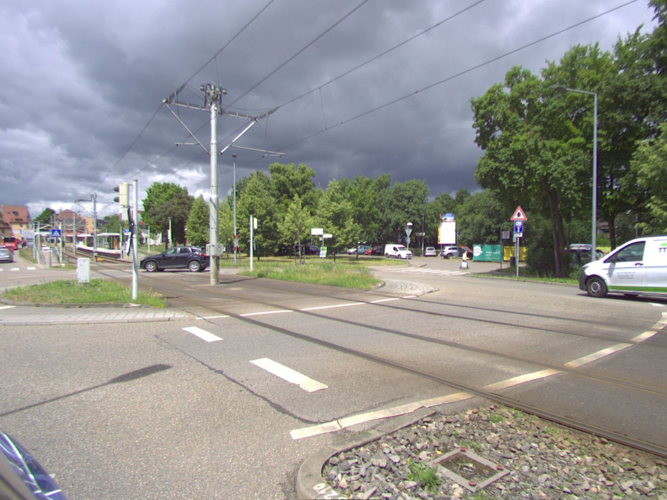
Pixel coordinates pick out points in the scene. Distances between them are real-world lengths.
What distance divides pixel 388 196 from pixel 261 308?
174 ft

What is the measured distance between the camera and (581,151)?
852 inches

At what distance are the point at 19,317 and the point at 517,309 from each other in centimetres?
1077

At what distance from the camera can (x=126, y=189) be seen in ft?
36.5

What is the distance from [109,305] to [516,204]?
24016 millimetres

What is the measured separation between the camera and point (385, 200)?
2444 inches

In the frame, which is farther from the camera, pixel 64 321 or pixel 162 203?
pixel 162 203

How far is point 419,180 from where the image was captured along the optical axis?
6228cm

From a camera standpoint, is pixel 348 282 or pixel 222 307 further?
pixel 348 282

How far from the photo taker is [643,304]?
9.79m

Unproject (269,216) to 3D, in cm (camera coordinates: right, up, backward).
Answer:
(-716, 362, -4666)

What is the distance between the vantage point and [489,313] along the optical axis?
871 centimetres

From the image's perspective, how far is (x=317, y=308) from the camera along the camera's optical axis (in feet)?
32.0

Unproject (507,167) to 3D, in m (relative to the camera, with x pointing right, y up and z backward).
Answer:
(10.08, 4.64, -23.67)

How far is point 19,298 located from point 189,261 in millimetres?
15264

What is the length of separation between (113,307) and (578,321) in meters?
10.2

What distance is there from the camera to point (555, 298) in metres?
11.4

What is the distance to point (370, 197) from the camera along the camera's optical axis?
49.8 m

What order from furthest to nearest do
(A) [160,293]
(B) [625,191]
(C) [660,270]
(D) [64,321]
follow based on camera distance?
(B) [625,191], (A) [160,293], (C) [660,270], (D) [64,321]

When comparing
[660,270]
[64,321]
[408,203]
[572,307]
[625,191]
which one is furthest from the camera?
[408,203]

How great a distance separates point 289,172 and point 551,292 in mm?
49437

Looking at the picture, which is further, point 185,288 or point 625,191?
point 625,191

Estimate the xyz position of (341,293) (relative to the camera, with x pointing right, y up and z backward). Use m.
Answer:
(0.26, -1.29, -12.79)
